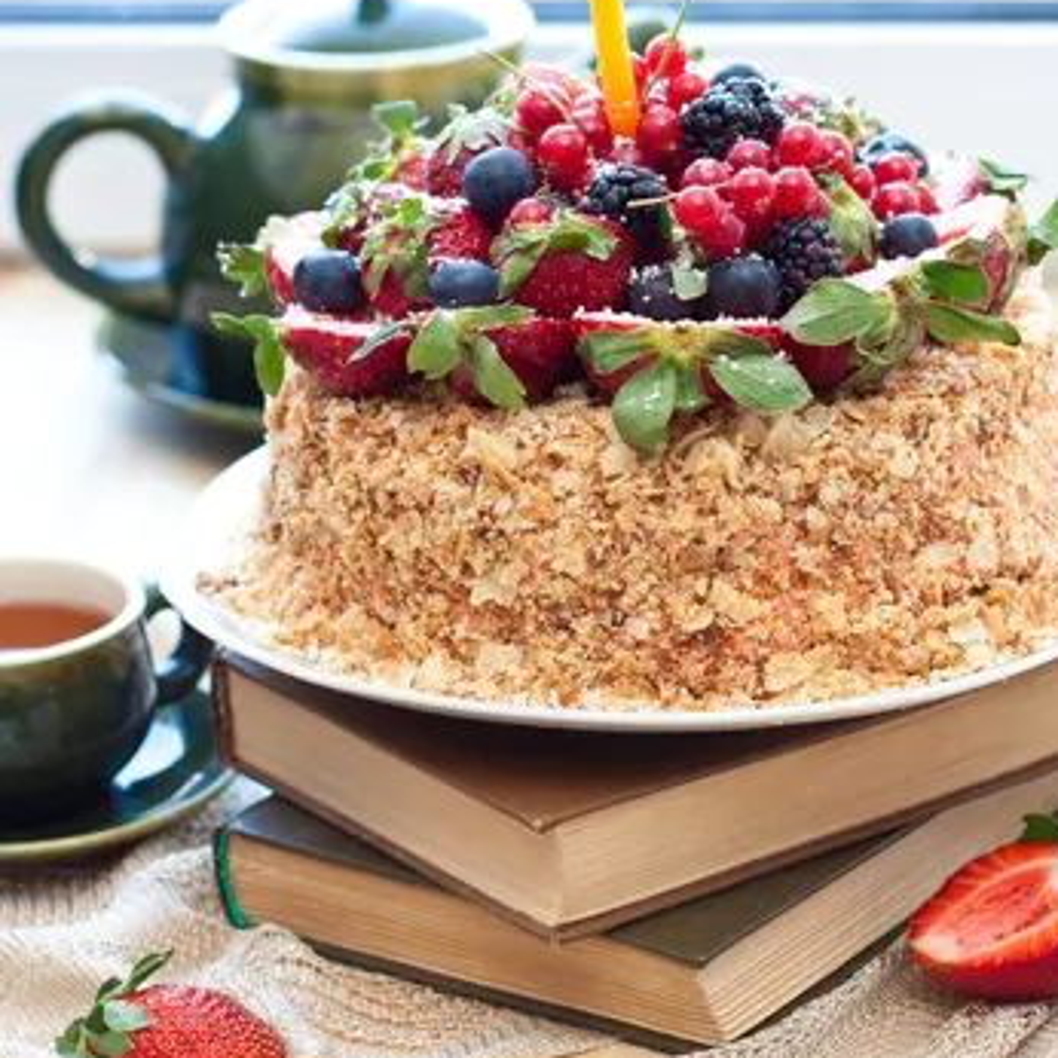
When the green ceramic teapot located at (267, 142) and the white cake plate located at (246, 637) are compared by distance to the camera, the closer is the white cake plate.
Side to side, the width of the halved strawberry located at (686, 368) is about 31 millimetres.
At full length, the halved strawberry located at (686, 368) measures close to 52 millimetres.
